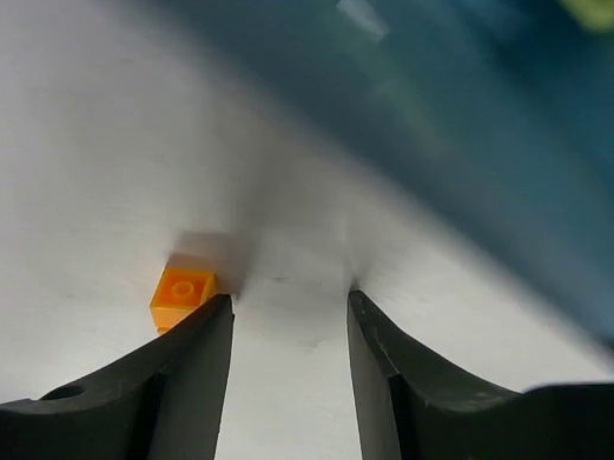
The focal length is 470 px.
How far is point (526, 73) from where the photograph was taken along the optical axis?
9.9 cm

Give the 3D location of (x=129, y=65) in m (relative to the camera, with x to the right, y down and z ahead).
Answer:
(-0.039, -0.037, 0.103)

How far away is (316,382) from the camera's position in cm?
18.7

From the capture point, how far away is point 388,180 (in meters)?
0.119

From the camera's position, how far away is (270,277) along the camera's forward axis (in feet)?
0.480

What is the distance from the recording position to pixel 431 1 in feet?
0.297

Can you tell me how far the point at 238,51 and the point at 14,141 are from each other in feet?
0.214

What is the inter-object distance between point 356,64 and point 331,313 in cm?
8.5

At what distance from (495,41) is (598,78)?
0.024 metres

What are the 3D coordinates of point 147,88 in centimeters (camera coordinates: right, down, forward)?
(-3.6, -3.2, 10.7)

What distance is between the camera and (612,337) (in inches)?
6.09

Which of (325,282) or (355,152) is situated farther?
(325,282)

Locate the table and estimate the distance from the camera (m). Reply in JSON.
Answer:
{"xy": [68, 134], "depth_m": 0.116}

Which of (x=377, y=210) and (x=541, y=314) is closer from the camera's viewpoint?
(x=377, y=210)

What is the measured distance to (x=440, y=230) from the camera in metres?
0.129

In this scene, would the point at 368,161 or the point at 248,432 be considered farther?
the point at 248,432

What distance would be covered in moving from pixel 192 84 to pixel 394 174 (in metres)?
0.053

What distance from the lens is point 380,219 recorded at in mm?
128
